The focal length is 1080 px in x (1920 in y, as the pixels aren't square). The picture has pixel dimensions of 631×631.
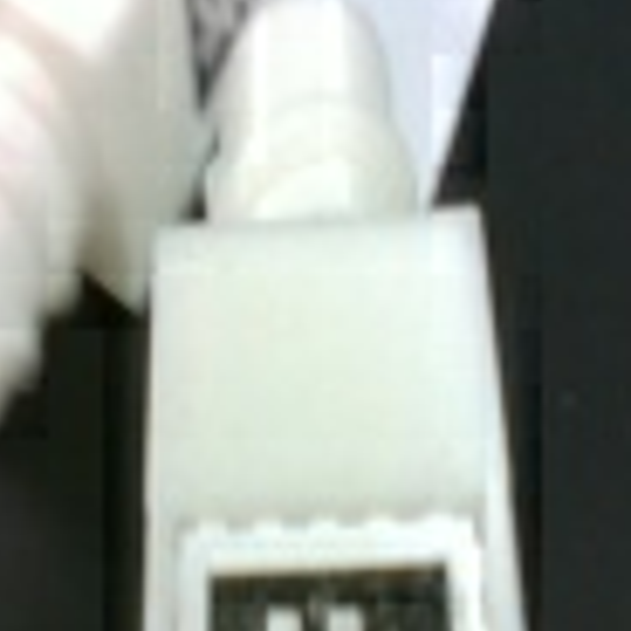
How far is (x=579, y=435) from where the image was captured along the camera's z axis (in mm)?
164

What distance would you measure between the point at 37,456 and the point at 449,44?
8.2 centimetres

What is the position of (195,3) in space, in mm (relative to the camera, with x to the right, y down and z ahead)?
(-19, -27, 173)

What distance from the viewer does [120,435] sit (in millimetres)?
166

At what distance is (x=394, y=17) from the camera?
19.7 cm

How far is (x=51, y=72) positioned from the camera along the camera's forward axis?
157 millimetres

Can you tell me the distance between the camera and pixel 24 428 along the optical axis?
0.548 feet

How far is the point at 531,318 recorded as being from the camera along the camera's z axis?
0.172 metres

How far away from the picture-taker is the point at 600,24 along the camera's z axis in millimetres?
195

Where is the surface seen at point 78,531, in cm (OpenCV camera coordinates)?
(-3.5, 1.8, 16.0)

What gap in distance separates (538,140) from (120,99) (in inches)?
2.80

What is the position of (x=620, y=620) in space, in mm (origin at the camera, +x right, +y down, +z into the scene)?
(43, 24, 152)

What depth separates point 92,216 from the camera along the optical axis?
167 millimetres

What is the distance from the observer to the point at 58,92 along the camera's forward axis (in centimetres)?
15.8

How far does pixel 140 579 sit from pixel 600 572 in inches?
2.62
